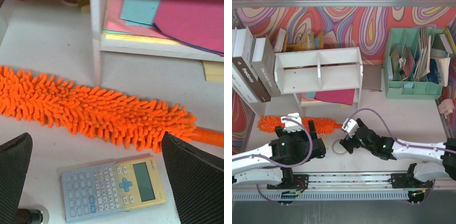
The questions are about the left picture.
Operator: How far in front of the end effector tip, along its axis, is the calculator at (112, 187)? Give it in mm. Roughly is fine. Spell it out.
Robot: Forty millimetres.
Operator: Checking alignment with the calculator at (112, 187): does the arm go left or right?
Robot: Right.
